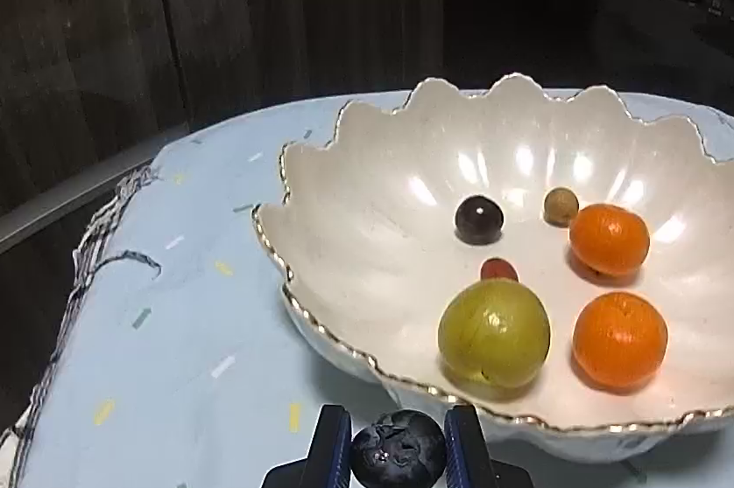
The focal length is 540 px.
Prompt: If the lens is focused on the green fruit seen at (492, 331), should I tell the photographer to turn the focus farther or nearer to sharpen the blueberry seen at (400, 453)? Return JSON.
Response: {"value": "nearer"}

Prompt: Would it be a mistake to say the green fruit seen at (492, 331) is bigger than the blueberry? Return JSON.
Response: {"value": "no"}

Prompt: Rotate this image 180 degrees: would the blueberry then appear lower than the green fruit seen at (492, 331)? Return JSON.
Response: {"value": "no"}

Prompt: Holding which one near the lens would still let the robot see more of the scene, the green fruit seen at (492, 331) or the blueberry? Return JSON.
Response: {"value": "the blueberry"}

Prompt: Would it be correct to say the green fruit seen at (492, 331) sits farther from the lens than the blueberry? Return JSON.
Response: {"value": "yes"}

